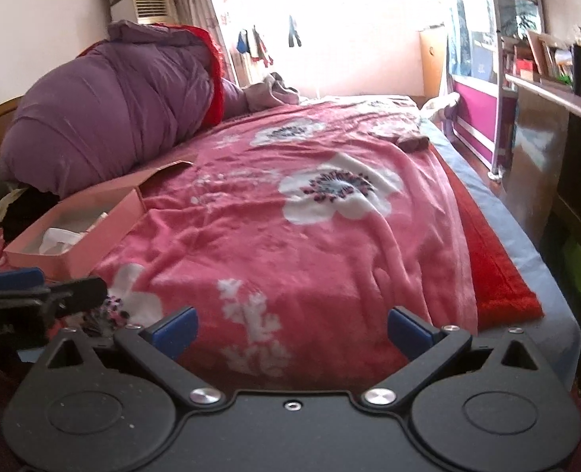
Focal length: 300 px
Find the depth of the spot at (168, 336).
9.5 cm
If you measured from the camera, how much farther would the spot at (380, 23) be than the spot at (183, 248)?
231.3 cm
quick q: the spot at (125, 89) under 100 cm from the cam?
yes
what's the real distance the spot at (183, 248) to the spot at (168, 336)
34.0 cm
